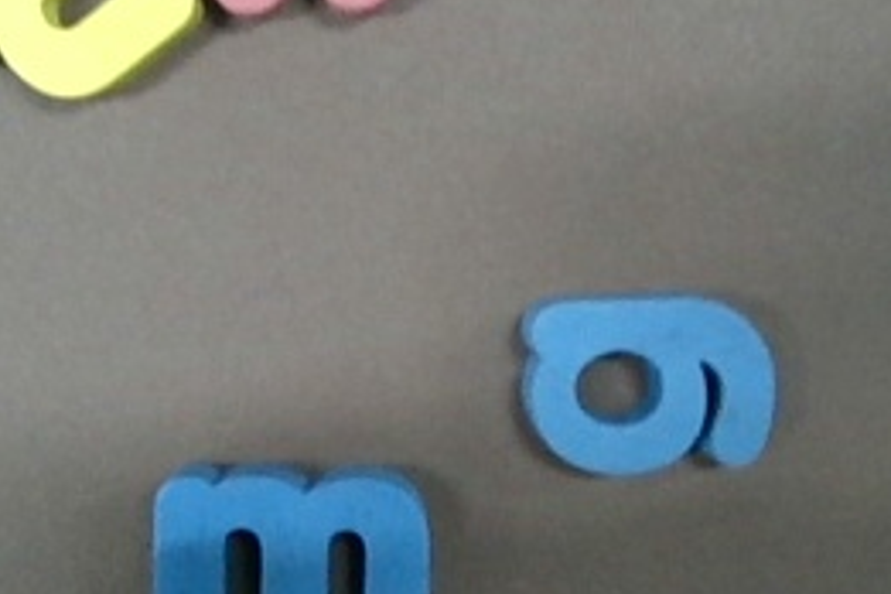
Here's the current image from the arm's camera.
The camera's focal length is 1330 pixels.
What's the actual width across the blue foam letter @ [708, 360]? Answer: 2 cm
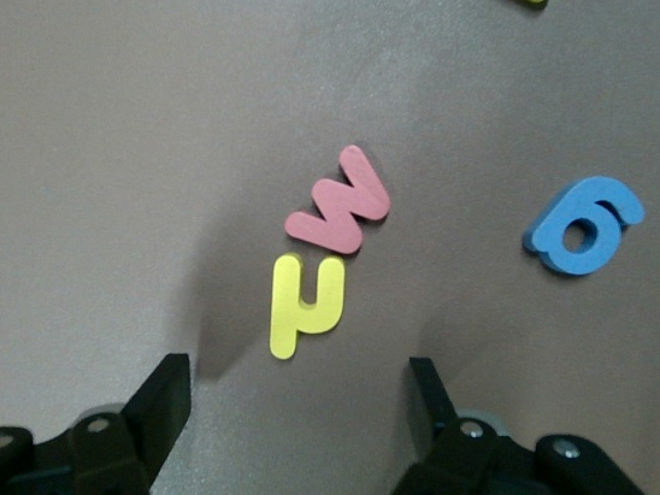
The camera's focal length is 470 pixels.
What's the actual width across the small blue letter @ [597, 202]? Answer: 3 cm
